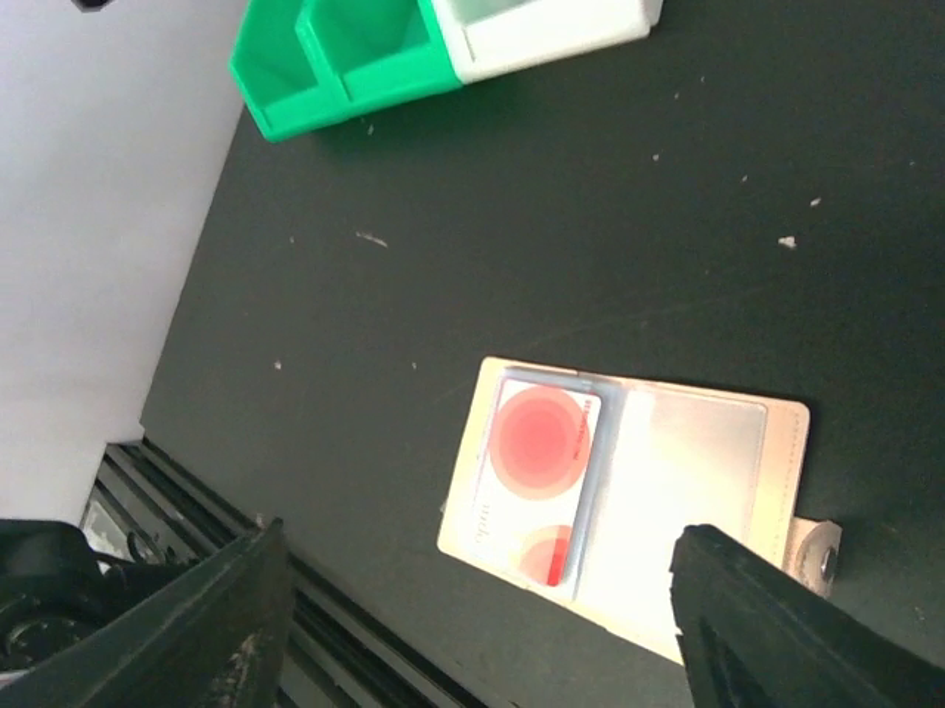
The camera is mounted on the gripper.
Suppose the open tan bifold wallet @ <693, 472> and the red-pink card @ <544, 440> swapped positions. From the camera's view, which side of the red-pink card @ <544, 440> would the open tan bifold wallet @ <693, 472> sit on, left or right? Answer: left
Supposing the image were spun a quarter turn four times, would the open tan bifold wallet @ <693, 472> lie to the right or left of the red-pink card @ <544, 440>? Answer: right
